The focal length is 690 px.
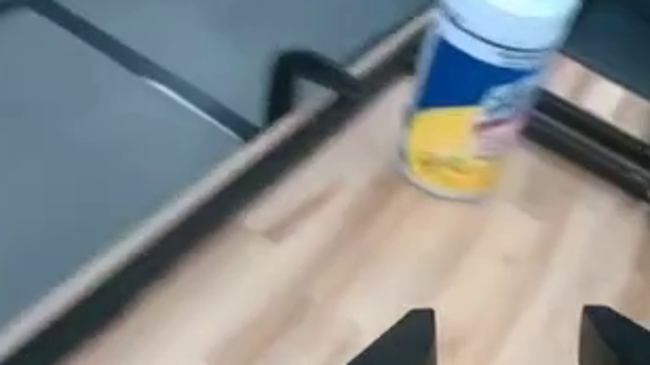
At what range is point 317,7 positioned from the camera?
2.430m

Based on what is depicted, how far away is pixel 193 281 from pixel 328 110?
0.753ft

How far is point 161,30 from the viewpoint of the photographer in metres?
2.212

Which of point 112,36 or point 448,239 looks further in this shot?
point 112,36

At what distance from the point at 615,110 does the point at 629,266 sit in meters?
0.251

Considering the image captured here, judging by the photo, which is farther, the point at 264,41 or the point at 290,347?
the point at 264,41

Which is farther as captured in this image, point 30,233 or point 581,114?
point 30,233

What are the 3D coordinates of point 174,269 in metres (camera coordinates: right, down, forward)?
(-0.114, 0.068, 0.559)

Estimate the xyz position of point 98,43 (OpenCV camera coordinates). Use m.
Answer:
(-0.636, -0.399, 2.122)

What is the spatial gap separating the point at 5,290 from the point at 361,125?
43.39 inches

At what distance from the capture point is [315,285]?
56.3cm

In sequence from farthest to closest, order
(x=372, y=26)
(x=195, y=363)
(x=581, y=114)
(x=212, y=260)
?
1. (x=372, y=26)
2. (x=581, y=114)
3. (x=212, y=260)
4. (x=195, y=363)

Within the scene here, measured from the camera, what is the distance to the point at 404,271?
23.01 inches

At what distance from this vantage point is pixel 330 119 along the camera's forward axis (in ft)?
2.266

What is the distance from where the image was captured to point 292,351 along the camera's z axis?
519 millimetres

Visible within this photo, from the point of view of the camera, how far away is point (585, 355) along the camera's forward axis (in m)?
0.097

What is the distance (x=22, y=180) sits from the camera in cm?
173.6

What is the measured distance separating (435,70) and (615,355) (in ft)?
1.677

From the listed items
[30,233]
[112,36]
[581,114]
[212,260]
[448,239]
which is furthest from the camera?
[112,36]

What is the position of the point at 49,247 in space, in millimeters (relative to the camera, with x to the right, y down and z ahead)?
(-586, 144, 1611)

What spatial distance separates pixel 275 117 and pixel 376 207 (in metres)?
0.177

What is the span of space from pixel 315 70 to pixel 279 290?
9.74 inches

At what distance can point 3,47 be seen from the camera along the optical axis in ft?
6.749
